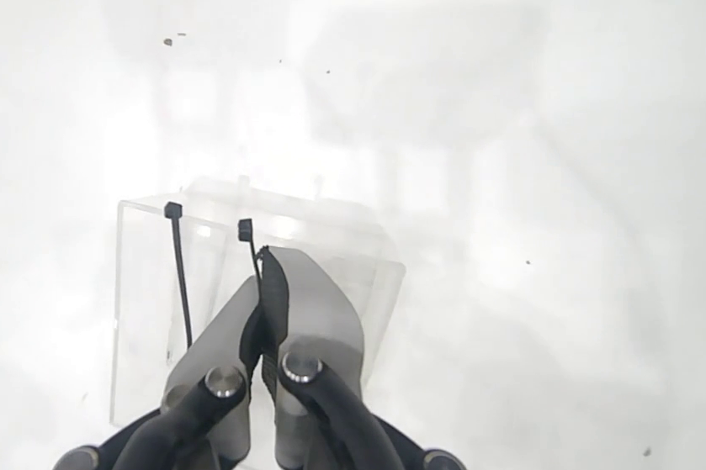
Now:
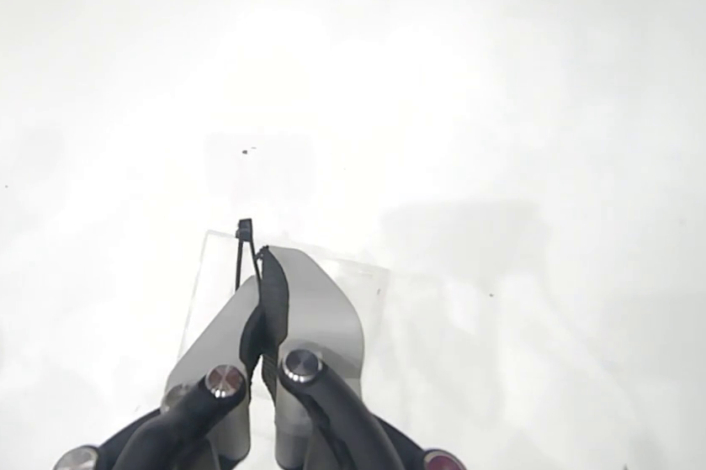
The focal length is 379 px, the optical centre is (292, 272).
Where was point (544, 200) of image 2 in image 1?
[636, 124]
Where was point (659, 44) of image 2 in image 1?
out of view
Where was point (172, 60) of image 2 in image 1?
out of view
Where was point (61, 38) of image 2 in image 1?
out of view
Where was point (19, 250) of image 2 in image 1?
out of view
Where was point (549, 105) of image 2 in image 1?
out of view
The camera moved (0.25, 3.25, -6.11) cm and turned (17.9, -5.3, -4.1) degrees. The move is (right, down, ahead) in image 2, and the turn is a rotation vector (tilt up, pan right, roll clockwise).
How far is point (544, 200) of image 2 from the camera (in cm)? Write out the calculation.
In image 1: (636, 124)
Lens distortion: small
Without the rotation = (636, 124) rotated by (-17.9, 5.3, 4.1) degrees = (687, 268)
Parallax in x = 687 − 544 = 143 px
Pixels from centre = 687 − 292 = 395 px
Depth = (focal length × move right − pixels from centre × move ahead) ÷ parallax = (379 × 0.25 − 395 × (-6.11)) ÷ 143 = (94.75 − (-2413.45)) ÷ 143 = 2508.2 ÷ 143 = 17.5 cm
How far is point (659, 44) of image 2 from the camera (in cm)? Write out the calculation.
In image 1: out of view, so can't triangulate
Depth ≈ 16.0 cm
